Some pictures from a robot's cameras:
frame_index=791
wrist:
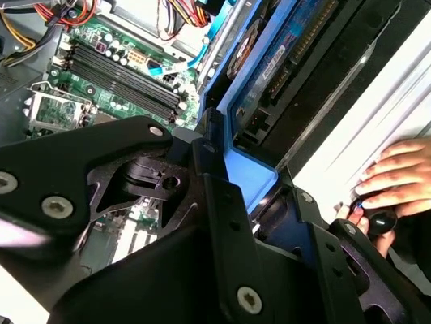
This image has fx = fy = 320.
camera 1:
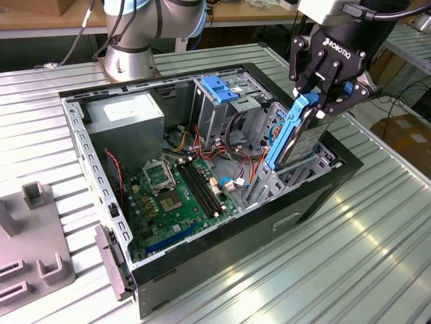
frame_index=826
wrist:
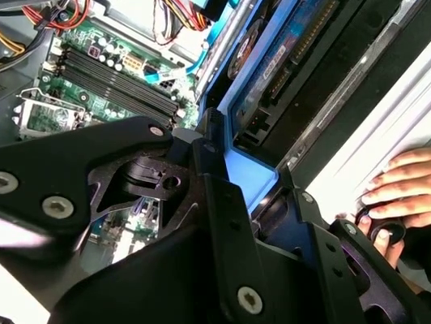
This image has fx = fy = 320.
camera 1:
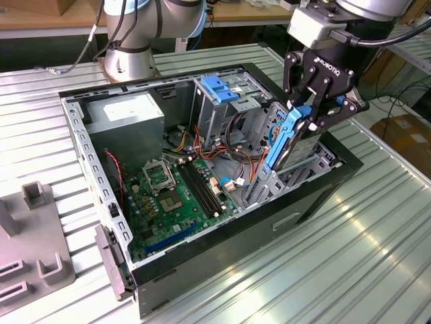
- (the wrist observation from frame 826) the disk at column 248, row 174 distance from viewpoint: 140 mm.
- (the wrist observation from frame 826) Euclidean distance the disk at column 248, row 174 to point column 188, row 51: 253 mm.
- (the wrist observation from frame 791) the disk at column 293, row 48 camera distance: 126 mm.
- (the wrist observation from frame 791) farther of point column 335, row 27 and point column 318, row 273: Point column 335, row 27.
